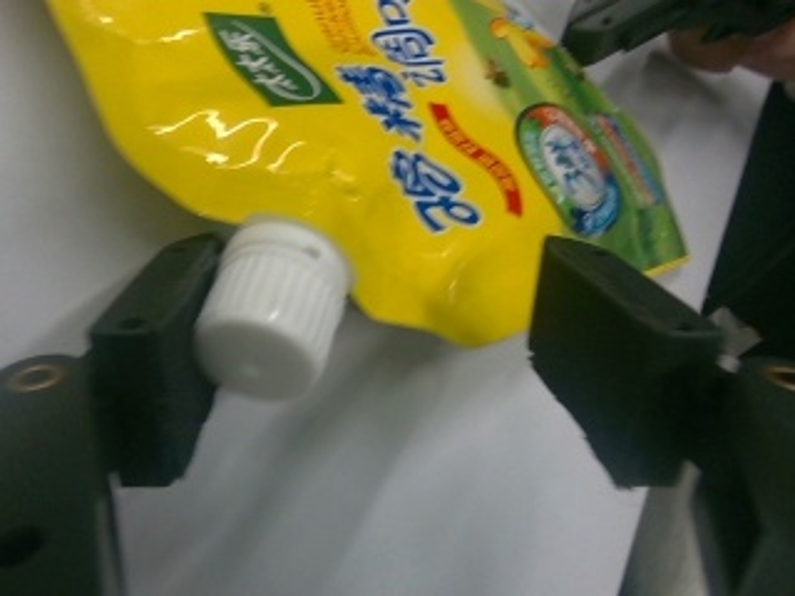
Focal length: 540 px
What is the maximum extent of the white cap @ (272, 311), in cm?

2.7 centimeters

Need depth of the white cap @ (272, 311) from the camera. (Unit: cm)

7.6 centimeters

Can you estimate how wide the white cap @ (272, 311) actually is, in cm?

1.9 centimeters

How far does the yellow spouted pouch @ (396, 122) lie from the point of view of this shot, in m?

0.130 meters

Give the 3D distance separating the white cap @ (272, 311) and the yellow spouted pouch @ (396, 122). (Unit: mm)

73 millimeters

